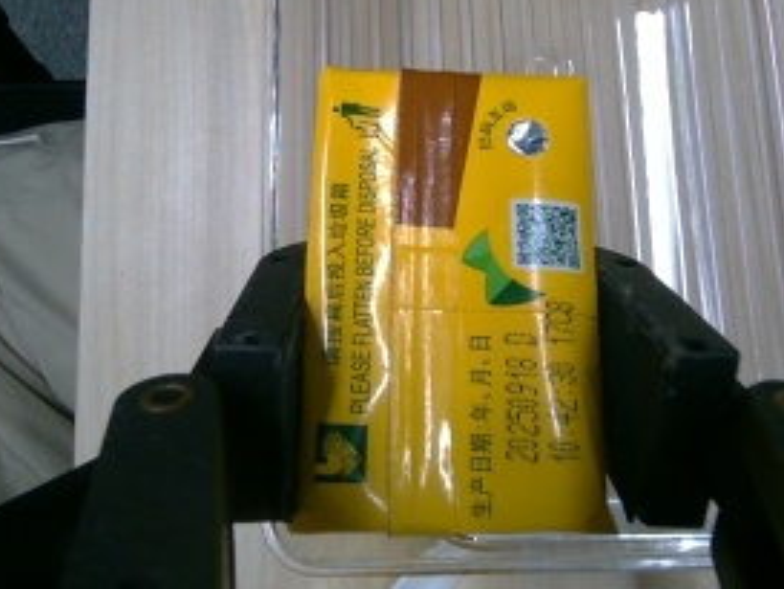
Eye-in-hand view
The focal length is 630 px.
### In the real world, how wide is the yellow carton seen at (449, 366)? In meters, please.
Best guess: 0.034 meters.

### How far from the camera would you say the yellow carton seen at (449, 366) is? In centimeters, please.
Maybe 7.0 centimeters.

